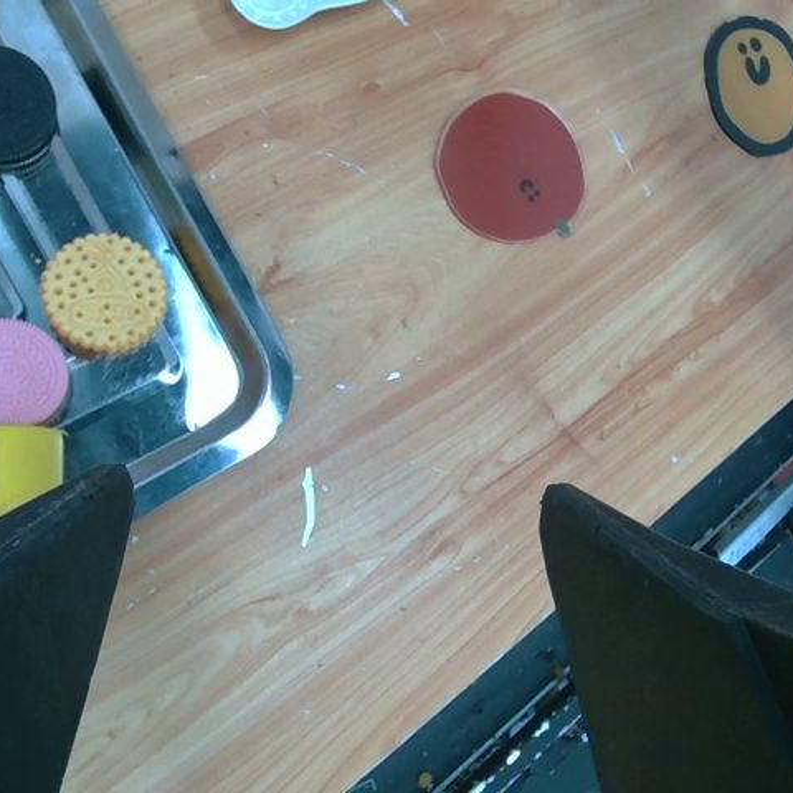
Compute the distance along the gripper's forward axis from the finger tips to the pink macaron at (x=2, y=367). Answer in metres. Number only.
0.10
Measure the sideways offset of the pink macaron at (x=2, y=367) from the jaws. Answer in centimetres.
13 left
